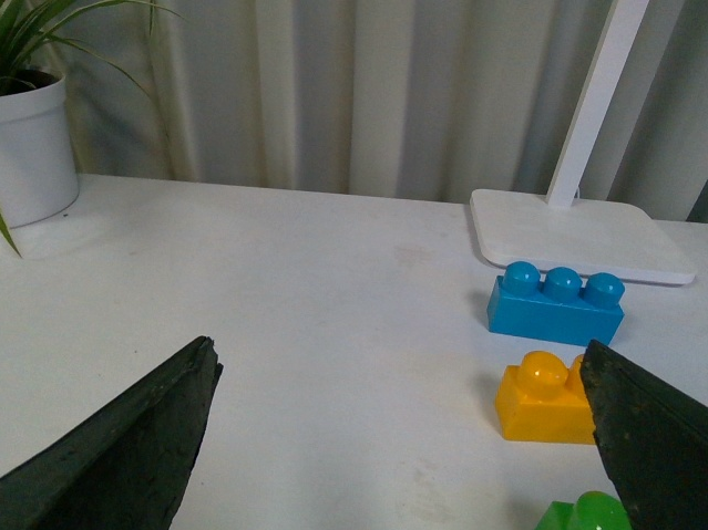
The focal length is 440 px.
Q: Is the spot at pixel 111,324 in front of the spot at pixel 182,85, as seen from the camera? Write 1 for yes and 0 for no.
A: 1
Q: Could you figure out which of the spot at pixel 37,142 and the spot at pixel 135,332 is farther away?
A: the spot at pixel 37,142
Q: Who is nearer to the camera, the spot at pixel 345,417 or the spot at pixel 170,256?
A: the spot at pixel 345,417
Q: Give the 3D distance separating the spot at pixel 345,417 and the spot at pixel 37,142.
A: 422mm
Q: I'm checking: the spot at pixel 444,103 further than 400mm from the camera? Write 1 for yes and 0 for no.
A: 1
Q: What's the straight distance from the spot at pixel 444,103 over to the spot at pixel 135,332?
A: 466mm
